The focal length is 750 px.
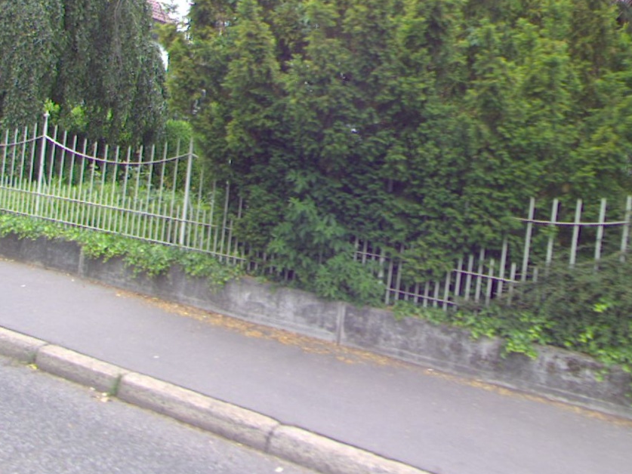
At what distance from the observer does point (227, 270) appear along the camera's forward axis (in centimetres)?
703

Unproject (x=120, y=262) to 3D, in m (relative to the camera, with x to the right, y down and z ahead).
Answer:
(-2.00, 0.24, 7.67)

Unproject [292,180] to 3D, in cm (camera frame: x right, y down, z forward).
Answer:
(-20, -47, 633)

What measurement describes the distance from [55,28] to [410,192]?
28.5 feet

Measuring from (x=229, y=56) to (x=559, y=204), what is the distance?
3098mm

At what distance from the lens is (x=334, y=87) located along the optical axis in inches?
221

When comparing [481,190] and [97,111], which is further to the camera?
[97,111]

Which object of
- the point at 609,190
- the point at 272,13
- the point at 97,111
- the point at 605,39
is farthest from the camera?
the point at 97,111

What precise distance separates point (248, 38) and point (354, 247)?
1949 millimetres

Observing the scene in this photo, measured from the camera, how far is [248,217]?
694 centimetres

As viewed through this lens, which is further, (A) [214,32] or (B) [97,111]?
(B) [97,111]

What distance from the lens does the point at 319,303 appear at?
253 inches

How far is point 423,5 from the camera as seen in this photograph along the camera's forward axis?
17.8 ft

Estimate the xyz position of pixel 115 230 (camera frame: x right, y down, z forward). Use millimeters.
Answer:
(-2166, -74, 8074)

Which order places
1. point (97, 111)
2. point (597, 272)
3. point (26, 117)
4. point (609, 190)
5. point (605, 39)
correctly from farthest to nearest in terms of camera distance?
point (97, 111)
point (26, 117)
point (605, 39)
point (609, 190)
point (597, 272)

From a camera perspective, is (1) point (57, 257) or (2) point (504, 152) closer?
(2) point (504, 152)

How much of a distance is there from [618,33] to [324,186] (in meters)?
3.56

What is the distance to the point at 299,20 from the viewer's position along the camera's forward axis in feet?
21.0

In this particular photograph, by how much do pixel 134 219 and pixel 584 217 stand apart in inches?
229

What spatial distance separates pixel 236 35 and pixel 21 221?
375 cm

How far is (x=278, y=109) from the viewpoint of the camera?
20.5 feet

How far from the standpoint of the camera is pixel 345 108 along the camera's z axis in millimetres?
5650

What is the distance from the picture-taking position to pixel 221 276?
273 inches
